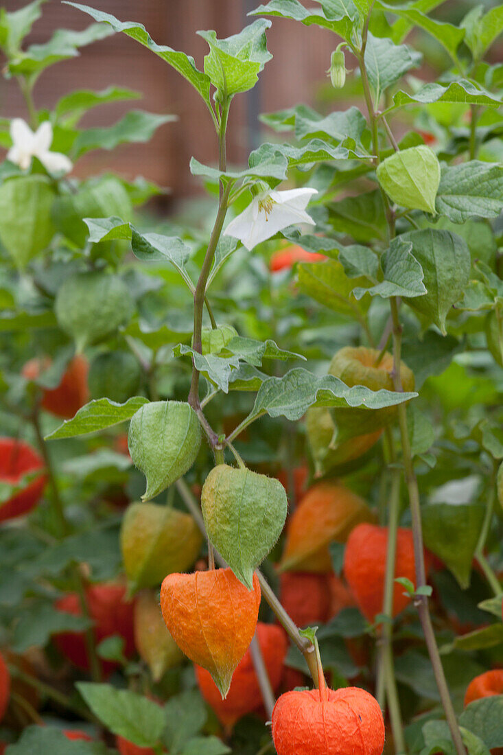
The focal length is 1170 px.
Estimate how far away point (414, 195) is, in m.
0.489
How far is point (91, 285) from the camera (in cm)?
63.3
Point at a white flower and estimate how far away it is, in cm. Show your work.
Pixel: (270, 215)
Edges: (224, 235), (317, 191)
Size in the image = sqrt((317 - 224)^2 + (235 - 191)^2) = 103 px
Physical size ≈ 4.3 cm
Distance from the camera = focal length * physical size / size in the image = 1170 * 4.3 / 103 = 48.8 cm
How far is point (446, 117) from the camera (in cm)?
73.6
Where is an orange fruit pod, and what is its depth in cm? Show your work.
Pixel: (211, 618)
Edges: (194, 573), (226, 695)
Size in the image = sqrt((226 - 194)^2 + (695 - 573)^2) = 126 px
Physical size ≈ 5.0 cm
Distance from the camera = focal length * physical size / size in the image = 1170 * 5.0 / 126 = 46.4 cm
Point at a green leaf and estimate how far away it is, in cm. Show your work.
Pixel: (316, 395)
Edges: (257, 395), (416, 395)
Size in the image = 416 - 257 = 159 px
Physical size ≈ 6.4 cm
Distance from the camera = focal length * physical size / size in the image = 1170 * 6.4 / 159 = 47.1 cm
